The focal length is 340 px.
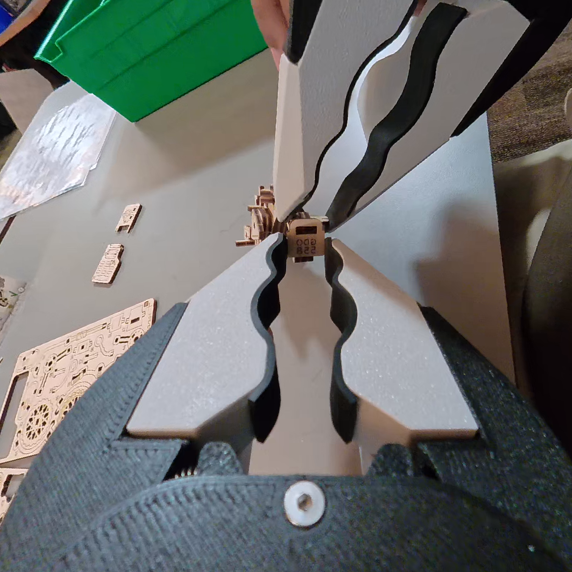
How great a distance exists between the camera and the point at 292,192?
13.3cm

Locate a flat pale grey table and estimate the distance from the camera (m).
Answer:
[185,146], 0.340 m

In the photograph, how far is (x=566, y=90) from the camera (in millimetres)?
917

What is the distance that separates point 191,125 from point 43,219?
0.777 feet

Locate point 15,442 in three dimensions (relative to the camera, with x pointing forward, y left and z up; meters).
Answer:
(0.281, 0.202, -0.117)

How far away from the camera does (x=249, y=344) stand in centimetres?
8.4

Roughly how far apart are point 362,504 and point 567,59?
1.44 metres

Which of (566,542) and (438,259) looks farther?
(438,259)

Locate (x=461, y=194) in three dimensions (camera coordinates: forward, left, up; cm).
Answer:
(17.2, -9.4, 4.9)

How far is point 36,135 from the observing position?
610 mm

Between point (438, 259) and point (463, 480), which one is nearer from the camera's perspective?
point (463, 480)

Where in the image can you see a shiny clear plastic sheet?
(49, 154)

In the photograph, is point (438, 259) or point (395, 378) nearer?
point (395, 378)

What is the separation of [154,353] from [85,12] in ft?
1.69

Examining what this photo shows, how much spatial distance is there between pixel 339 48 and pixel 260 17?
48mm

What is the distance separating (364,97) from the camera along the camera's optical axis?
0.15 meters

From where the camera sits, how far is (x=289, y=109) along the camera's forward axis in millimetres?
110

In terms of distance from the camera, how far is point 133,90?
1.258 feet

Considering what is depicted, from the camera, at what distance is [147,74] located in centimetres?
36.7
